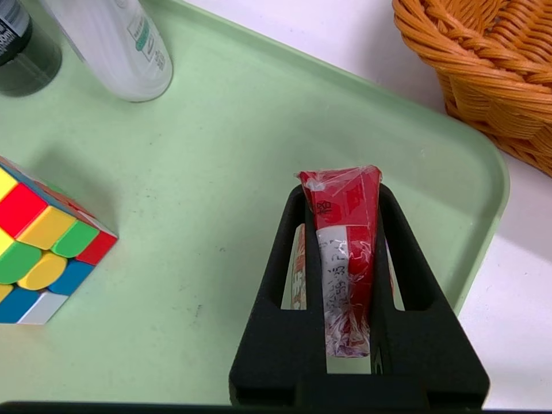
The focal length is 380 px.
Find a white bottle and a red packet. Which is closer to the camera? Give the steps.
White bottle: at (108, 27), depth ≈ 17.6 cm
Red packet: at (340, 190), depth ≈ 11.5 cm
Depths: 11.5 < 17.6
Closer to the camera: red packet
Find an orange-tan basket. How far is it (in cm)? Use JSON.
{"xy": [547, 48], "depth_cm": 21.5}
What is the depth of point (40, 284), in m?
0.17
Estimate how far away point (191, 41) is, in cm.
25.1
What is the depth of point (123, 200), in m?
0.21
